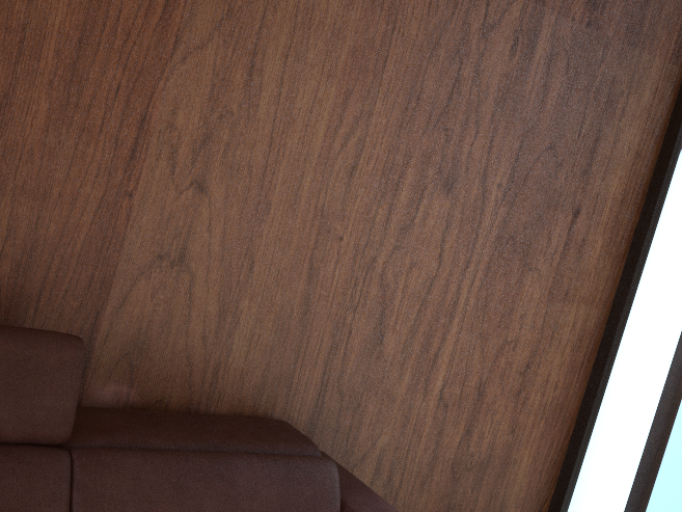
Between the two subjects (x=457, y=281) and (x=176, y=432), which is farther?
(x=457, y=281)

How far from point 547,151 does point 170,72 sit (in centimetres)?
119

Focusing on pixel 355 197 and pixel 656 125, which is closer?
pixel 355 197

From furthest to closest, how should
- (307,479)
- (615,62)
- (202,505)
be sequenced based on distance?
(615,62) → (307,479) → (202,505)

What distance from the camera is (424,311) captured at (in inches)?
99.9

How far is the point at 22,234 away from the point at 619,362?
191 centimetres

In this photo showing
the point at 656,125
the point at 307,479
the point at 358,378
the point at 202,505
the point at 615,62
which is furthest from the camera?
the point at 656,125

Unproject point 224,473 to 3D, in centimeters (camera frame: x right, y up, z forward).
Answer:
(-24, -45, 194)

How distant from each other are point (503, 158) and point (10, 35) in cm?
137

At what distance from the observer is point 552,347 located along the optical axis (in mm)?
2874

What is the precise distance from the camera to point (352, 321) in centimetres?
240

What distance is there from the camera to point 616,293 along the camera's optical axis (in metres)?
2.97

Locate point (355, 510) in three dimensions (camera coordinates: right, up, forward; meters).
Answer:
(0.03, -0.57, 2.11)

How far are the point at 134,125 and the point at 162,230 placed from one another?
25 centimetres

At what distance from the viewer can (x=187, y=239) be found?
2.07 m

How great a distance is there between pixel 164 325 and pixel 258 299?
247 mm

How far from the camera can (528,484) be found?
298 cm

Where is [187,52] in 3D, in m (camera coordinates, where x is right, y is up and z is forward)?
(-0.33, 0.44, 1.95)

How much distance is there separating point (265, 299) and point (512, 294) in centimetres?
83

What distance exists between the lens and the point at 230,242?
7.02 ft

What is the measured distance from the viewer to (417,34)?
2284 millimetres

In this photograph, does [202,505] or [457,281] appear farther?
[457,281]

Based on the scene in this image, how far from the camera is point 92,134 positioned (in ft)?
6.18
